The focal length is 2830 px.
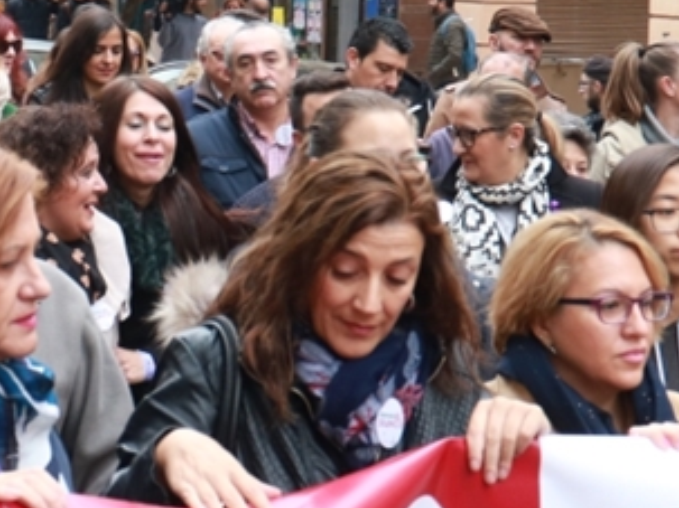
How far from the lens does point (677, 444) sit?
4669 millimetres

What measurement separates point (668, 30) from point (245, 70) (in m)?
16.4

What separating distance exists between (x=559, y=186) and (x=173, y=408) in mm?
4040

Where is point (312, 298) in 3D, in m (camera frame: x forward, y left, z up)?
(4.61, 0.04, -0.07)

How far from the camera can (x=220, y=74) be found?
10514 mm

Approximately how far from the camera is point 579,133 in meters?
9.48

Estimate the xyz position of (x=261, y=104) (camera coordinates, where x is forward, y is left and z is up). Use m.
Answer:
(9.42, 0.26, 0.50)

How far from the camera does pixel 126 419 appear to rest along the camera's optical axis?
16.6ft

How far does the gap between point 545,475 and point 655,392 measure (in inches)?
25.1

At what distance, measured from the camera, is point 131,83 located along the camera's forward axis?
7729 mm

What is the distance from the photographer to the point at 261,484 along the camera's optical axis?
4310mm

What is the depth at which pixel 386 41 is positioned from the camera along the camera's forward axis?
37.7 ft

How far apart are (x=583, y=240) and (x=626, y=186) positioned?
5.41 feet

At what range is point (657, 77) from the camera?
1033 centimetres

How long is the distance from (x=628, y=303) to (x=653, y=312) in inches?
4.0

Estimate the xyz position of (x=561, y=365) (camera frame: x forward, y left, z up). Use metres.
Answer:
(5.00, -0.39, -0.20)

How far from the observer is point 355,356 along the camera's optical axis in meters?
4.61

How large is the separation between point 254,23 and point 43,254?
3.39 metres

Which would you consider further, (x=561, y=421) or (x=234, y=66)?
(x=234, y=66)
